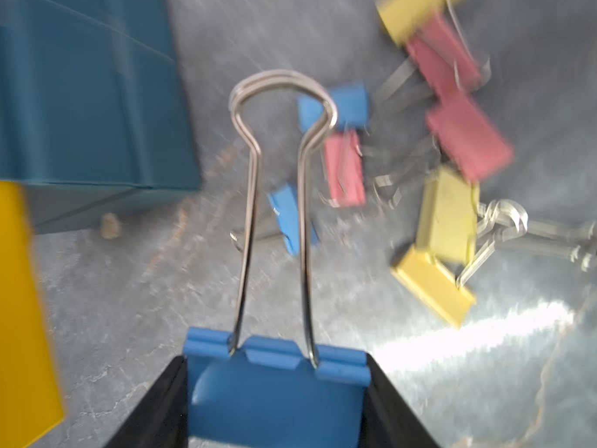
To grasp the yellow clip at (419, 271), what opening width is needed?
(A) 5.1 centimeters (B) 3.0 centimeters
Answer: B
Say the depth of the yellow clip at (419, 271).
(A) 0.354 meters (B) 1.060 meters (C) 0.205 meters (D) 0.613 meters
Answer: C
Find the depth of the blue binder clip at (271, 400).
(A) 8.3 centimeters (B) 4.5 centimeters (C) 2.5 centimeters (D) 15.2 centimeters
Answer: A
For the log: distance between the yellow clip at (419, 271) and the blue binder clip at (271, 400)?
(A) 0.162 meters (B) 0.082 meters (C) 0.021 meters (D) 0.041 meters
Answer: A
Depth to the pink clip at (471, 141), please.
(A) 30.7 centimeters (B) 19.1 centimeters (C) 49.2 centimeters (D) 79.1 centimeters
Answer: B
